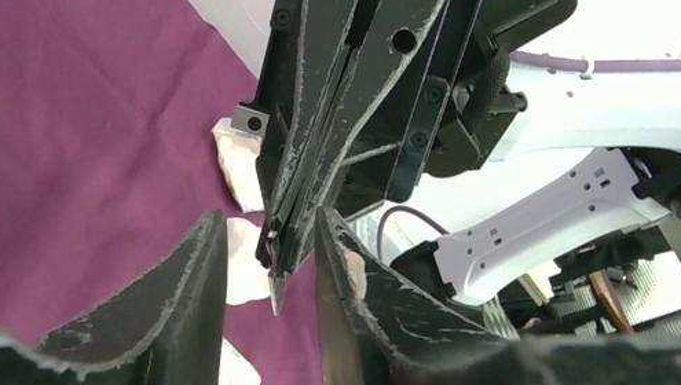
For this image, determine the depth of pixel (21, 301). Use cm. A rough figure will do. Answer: Pixel (21, 301) sits about 35 centimeters away.
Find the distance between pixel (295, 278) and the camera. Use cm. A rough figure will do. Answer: 63 centimeters from the camera.
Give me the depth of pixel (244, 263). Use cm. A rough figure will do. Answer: Approximately 53 centimeters.
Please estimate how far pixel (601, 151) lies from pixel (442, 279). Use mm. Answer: About 190 millimeters, straight-line.
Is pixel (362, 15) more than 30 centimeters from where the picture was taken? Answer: no
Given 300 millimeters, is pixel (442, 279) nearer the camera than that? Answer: no
